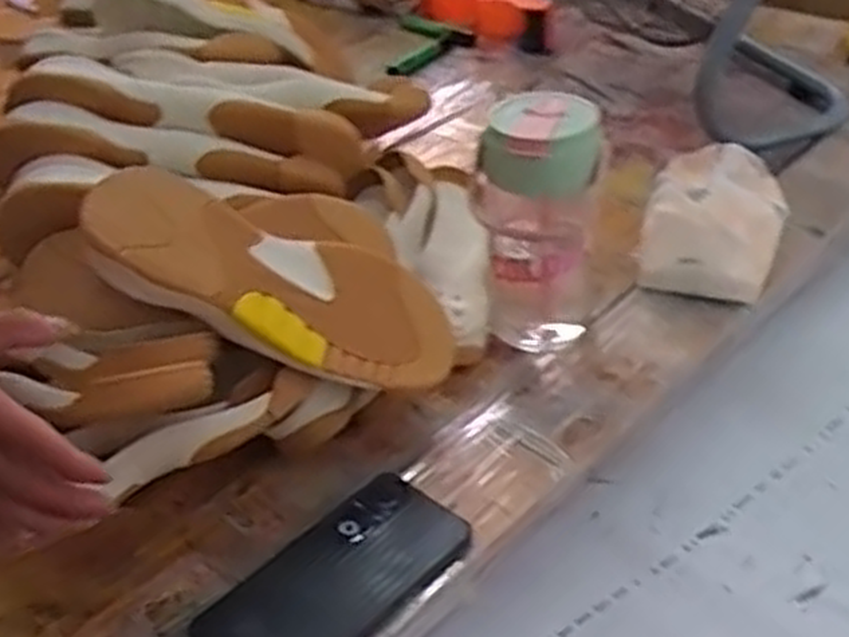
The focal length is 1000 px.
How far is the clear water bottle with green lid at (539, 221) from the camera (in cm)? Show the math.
Edge pixels: (551, 90), (520, 350)
Actual span ≈ 19.9 cm
Span in the image = √((551 - 520)² + (350 - 90)²) = 262 px
Depth = focal length · actual span / span in the image = 1000 · 19.9 / 262 = 76.0 cm
